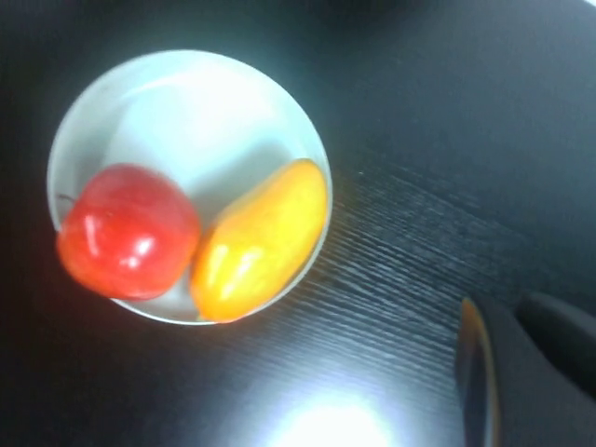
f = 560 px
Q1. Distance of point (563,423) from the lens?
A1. 7 cm

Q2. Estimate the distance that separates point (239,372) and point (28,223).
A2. 18 cm

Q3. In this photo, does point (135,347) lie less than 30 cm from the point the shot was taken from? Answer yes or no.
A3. No

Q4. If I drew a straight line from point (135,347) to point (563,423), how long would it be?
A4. 35 cm

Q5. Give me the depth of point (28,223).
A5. 38 cm

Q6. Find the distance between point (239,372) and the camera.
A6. 40 cm

